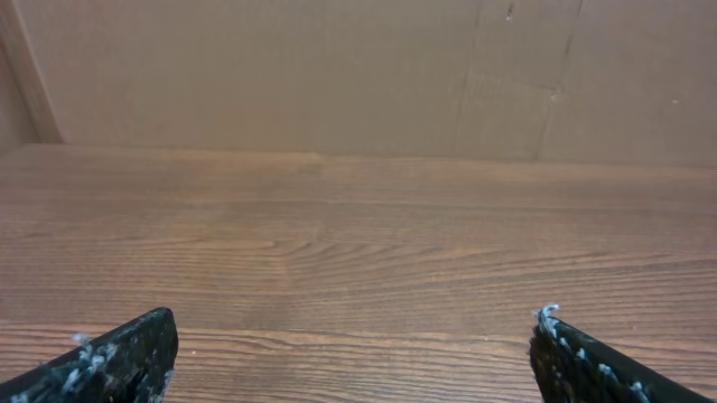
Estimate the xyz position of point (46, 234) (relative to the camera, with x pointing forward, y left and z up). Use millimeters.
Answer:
(401, 348, -36)

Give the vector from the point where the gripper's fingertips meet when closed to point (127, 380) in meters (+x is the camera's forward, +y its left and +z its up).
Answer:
(-0.018, 0.049, -0.004)

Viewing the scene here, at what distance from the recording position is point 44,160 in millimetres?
563

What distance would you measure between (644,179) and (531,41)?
284mm

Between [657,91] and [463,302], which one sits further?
[657,91]

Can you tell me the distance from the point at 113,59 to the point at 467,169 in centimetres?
57.6

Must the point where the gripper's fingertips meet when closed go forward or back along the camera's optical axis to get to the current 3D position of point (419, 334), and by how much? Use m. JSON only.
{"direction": "forward", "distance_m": 0.205}

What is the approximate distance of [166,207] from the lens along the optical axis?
17.98 inches

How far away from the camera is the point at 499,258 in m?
0.390

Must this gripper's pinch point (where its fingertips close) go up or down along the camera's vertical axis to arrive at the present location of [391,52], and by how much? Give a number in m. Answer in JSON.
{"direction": "up", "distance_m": 0.260}

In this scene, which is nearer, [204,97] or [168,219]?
[168,219]

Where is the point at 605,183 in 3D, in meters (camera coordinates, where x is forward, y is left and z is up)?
(0.557, -0.380, 0.030)

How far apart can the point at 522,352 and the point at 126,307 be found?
13.20 inches

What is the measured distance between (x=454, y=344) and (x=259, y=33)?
490mm

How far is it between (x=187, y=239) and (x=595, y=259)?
44.8 centimetres

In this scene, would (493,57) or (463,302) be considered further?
(493,57)

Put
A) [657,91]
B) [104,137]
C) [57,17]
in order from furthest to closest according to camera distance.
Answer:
[104,137] > [657,91] > [57,17]

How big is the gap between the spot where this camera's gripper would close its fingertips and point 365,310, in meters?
0.233

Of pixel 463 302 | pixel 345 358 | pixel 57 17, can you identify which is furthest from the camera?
pixel 57 17

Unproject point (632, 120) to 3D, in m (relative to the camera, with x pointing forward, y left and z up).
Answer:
(0.593, -0.449, 0.136)

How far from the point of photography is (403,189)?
51.5 centimetres

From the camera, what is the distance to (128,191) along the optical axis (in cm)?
48.8

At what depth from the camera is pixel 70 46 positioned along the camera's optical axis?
21.46 inches

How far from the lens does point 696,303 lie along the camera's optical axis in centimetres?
34.0

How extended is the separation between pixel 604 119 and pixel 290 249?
1.805ft

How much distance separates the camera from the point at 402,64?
1.815 ft

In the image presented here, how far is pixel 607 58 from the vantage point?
547mm
